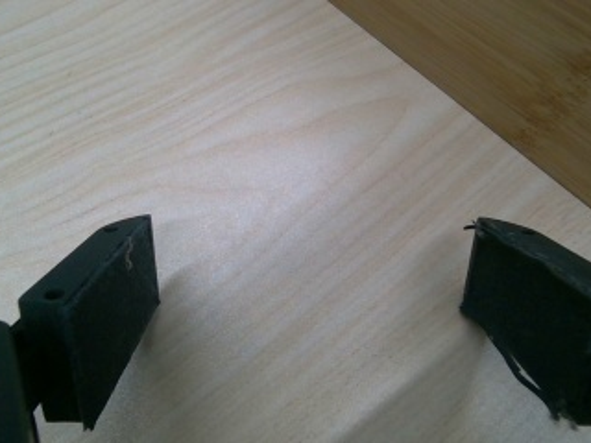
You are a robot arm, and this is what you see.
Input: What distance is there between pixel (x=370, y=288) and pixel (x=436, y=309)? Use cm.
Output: 1.7 cm
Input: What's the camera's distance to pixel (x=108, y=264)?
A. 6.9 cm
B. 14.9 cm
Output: A. 6.9 cm
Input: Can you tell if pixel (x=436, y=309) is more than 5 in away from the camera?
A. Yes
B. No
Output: B. No
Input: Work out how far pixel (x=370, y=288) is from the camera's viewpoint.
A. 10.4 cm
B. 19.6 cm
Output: A. 10.4 cm
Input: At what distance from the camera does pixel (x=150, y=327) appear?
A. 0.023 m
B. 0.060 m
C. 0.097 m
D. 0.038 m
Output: C. 0.097 m
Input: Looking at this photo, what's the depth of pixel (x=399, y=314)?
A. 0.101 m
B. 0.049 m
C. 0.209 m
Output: A. 0.101 m
